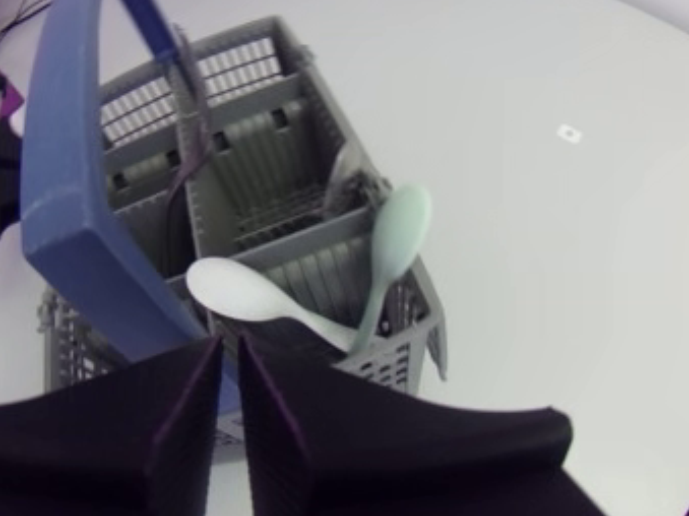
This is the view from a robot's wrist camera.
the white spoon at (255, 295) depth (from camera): 7.7 in
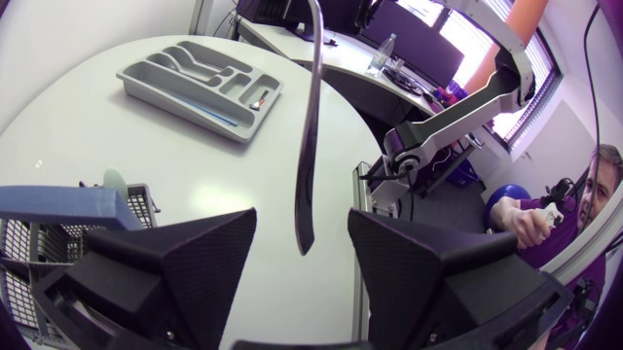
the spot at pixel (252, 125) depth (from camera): 16.5 in
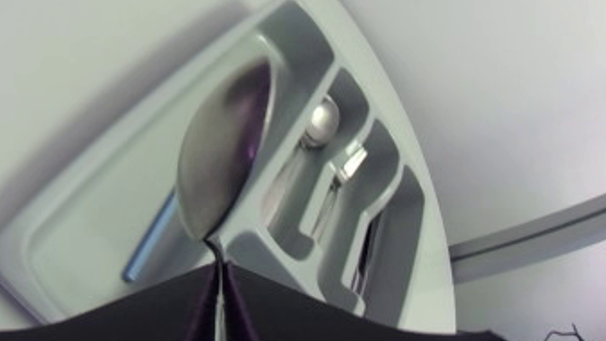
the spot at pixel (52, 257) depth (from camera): 7.1 in
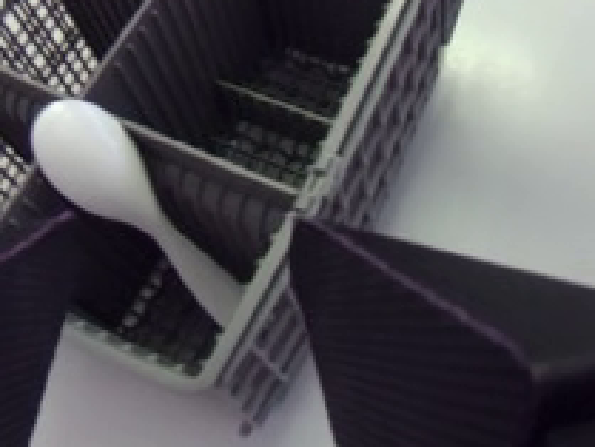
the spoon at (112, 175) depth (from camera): 7.0 in
